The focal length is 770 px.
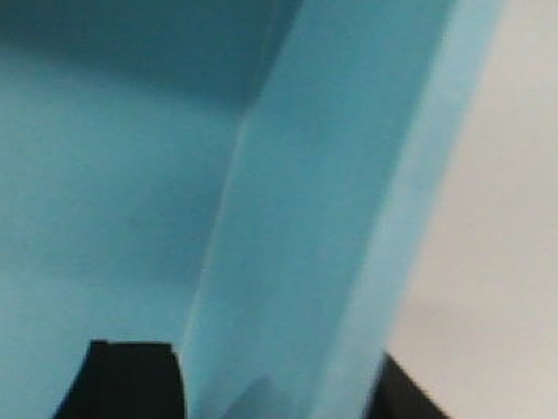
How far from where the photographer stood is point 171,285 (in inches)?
6.79

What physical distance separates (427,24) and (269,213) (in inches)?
2.21

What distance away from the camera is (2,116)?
0.169 m

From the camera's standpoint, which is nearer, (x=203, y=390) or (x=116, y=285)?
(x=203, y=390)

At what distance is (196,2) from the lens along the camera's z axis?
164mm

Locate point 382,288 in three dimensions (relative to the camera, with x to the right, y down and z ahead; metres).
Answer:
(0.008, 0.006, 0.063)

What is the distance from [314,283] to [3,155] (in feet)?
0.384

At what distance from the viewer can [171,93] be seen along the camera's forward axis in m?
0.172

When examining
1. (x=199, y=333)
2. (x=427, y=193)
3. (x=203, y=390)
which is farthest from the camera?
(x=199, y=333)

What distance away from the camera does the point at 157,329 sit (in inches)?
6.66

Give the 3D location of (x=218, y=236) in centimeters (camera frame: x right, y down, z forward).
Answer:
(-1.3, 0.6, 16.3)

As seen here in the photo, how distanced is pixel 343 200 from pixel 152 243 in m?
0.107

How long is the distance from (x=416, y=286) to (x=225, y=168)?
0.100 meters

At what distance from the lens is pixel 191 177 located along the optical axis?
0.570 feet

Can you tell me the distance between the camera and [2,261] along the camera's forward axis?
175 millimetres

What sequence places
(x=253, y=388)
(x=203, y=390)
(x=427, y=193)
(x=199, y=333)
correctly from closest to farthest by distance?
1. (x=427, y=193)
2. (x=253, y=388)
3. (x=203, y=390)
4. (x=199, y=333)

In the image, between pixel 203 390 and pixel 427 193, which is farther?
pixel 203 390

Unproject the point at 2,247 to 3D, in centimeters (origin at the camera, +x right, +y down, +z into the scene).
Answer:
(-6.3, 0.9, 17.4)

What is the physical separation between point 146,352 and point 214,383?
1.5 centimetres

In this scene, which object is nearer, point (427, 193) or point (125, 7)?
point (427, 193)

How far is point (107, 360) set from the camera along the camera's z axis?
10.1 cm

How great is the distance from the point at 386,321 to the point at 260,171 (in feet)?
0.246

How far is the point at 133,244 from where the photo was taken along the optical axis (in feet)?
0.585
